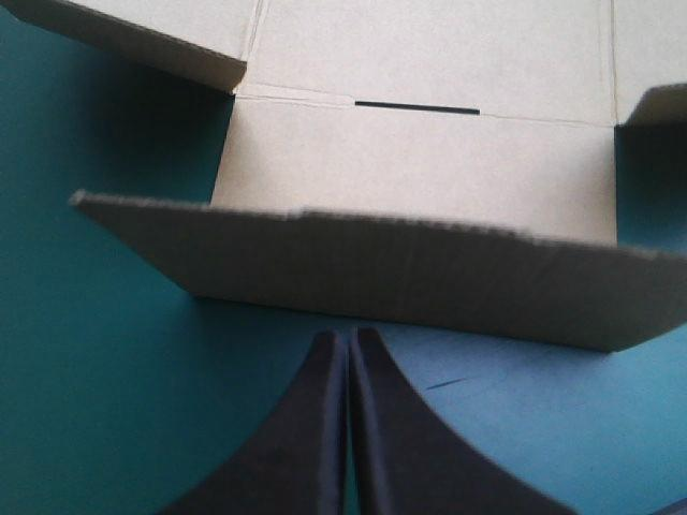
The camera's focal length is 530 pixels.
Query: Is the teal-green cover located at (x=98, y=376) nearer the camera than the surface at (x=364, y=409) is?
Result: no
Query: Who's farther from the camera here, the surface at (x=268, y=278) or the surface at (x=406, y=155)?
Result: That's the surface at (x=406, y=155).
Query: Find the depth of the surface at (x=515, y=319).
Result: Depth: 18.7 centimetres.
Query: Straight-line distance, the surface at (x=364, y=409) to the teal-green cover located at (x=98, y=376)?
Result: About 17.5 centimetres, straight-line.
